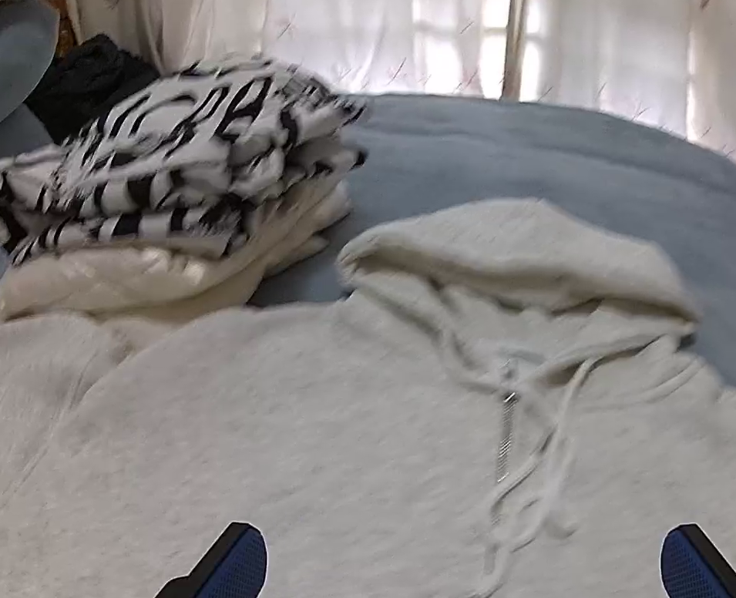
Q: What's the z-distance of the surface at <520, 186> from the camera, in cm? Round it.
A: The range from the camera to the surface at <520, 186> is 57 cm.
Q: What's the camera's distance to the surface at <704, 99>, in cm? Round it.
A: The surface at <704, 99> sits 90 cm from the camera.
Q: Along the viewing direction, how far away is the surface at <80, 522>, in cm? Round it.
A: The surface at <80, 522> sits 21 cm from the camera.
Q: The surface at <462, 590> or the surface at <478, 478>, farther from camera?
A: As for the surface at <462, 590> and the surface at <478, 478>, the farther away is the surface at <478, 478>.
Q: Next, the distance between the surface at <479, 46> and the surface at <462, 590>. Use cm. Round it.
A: distance from the surface at <479, 46> to the surface at <462, 590> is roughly 119 cm
